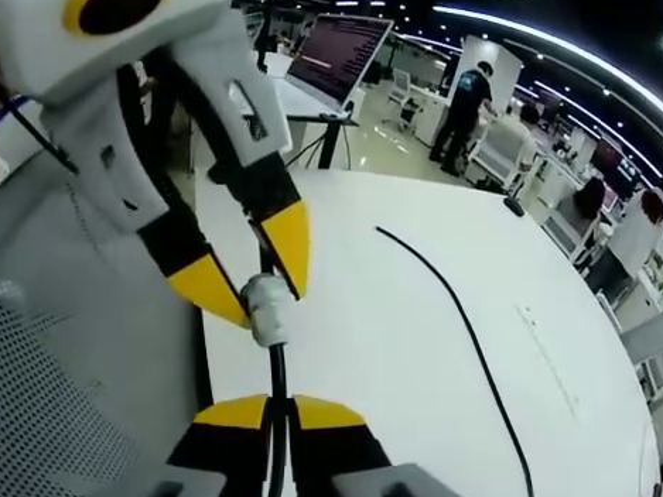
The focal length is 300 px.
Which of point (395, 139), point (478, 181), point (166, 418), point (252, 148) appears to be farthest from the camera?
point (395, 139)

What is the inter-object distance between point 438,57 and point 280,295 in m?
6.686

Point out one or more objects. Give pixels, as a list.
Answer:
- black cable (277, 370)

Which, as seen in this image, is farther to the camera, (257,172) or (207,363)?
(207,363)

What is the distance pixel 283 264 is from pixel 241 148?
0.172 ft

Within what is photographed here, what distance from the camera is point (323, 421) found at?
8.6 centimetres

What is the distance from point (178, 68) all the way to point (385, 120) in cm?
537.3

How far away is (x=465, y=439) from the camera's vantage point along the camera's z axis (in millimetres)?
289

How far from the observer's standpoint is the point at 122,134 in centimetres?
8.0

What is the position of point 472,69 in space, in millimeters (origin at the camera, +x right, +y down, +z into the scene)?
(1810, -2160, 2855)

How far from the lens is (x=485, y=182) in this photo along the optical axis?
9.936ft

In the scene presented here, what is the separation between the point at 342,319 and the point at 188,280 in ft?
0.967

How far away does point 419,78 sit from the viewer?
5.231 metres

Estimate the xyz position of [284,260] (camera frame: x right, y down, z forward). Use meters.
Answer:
(-0.020, 0.005, 0.128)

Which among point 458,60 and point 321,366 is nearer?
point 321,366

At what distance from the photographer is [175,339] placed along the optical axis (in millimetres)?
292

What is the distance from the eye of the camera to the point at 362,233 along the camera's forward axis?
544 mm

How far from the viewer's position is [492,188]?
9.647 feet
